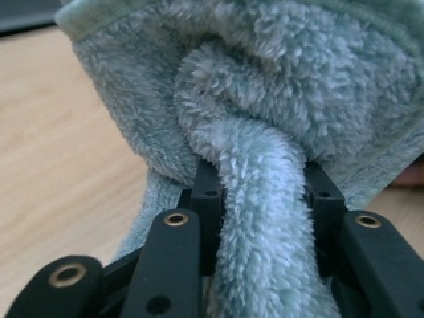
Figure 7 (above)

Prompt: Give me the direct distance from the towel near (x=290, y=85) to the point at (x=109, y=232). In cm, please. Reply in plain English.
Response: Just about 16.0 cm.

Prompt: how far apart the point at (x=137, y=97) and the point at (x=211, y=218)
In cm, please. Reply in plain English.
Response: About 5.0 cm.

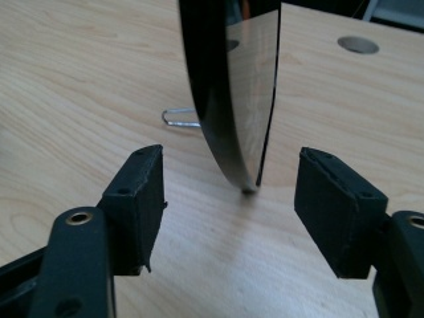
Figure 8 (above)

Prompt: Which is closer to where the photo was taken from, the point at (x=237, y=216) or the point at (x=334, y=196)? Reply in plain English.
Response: The point at (x=334, y=196) is closer.

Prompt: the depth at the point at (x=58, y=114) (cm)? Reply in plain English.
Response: Around 24.1 cm.

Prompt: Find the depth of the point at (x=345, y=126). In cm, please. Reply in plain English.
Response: I'd say 24.5 cm.

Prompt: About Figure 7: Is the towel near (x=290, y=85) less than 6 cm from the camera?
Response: no

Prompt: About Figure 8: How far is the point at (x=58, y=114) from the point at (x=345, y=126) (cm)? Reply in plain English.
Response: approx 24.3 cm

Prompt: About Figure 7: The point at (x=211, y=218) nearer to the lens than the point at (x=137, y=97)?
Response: yes

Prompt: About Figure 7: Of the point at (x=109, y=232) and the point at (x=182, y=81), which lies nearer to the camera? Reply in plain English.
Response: The nearer one is the point at (x=182, y=81).

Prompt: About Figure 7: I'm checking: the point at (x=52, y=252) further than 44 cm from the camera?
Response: no

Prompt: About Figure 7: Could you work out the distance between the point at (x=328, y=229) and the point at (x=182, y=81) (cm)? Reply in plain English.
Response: It's about 6.6 cm.

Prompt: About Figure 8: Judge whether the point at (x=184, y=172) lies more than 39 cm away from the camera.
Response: no

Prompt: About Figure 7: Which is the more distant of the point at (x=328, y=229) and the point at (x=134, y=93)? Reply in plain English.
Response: Looks like the point at (x=134, y=93).

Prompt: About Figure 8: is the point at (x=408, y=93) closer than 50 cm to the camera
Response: yes

